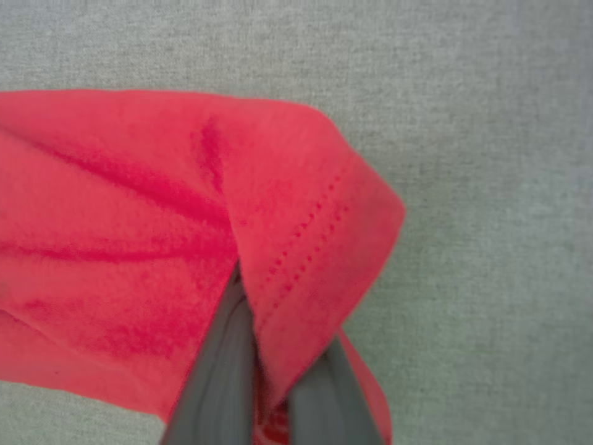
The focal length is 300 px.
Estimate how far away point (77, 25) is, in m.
0.135
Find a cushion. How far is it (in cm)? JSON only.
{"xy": [522, 185], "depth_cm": 10.9}
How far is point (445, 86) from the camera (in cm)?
11.3
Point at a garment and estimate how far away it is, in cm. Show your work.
Pixel: (90, 217)
Endpoints: (139, 91), (139, 410)
Apparent span = 410 - 91 = 319 px
Actual span ≈ 13.7 cm
Depth = focal length * actual span / apparent span = 300 * 13.7 / 319 = 12.9 cm
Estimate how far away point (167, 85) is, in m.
0.127
